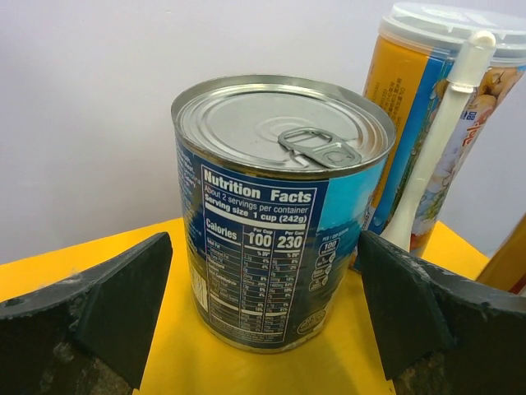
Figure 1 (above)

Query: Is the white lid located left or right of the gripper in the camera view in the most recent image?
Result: Right.
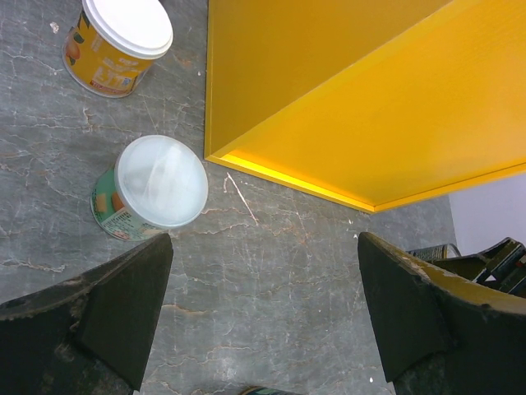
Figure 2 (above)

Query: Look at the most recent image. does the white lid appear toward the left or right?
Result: Left.
